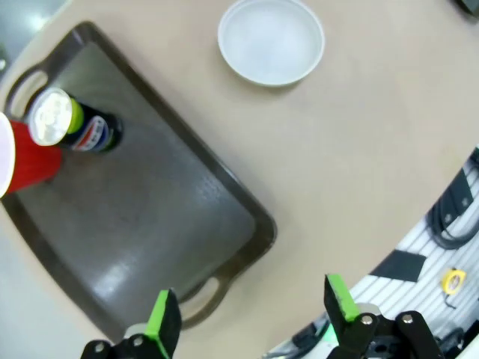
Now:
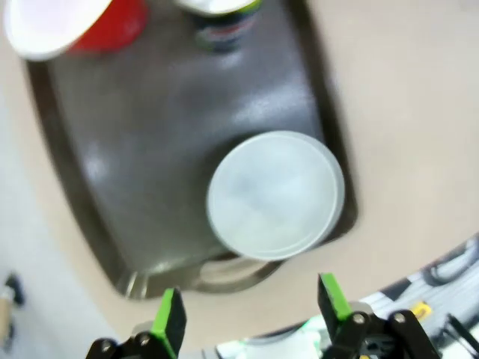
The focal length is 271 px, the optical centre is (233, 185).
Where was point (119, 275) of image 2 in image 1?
[110, 328]
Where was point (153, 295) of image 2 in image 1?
hidden
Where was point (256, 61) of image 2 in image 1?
[131, 120]
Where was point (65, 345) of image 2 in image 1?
out of view
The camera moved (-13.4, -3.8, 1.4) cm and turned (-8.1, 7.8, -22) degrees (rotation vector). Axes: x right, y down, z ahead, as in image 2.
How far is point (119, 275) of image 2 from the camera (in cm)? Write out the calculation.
Same point in image 1: (110, 328)
Lens distortion: too large to triangulate
Depth by eye ~ 29.6 cm
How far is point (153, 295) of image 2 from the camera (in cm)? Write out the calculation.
Same point in image 1: hidden, so can't triangulate
Depth by eye ~ 29.6 cm
